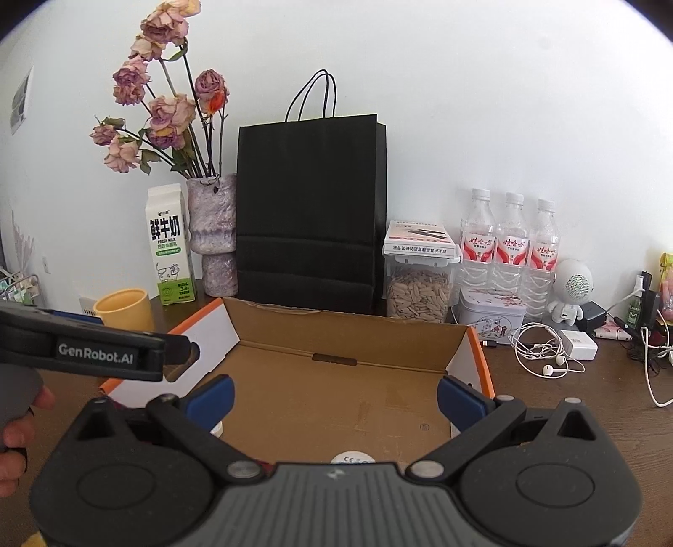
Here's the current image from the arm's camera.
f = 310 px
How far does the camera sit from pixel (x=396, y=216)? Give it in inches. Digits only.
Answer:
21.5
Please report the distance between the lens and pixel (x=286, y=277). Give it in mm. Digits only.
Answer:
533
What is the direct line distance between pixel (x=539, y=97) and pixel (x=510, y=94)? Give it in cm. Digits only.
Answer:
5.8
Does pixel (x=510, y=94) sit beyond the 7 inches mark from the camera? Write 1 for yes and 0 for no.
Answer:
1
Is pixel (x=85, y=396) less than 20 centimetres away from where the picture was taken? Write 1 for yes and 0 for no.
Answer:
0
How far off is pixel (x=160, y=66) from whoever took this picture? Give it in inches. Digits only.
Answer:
20.5
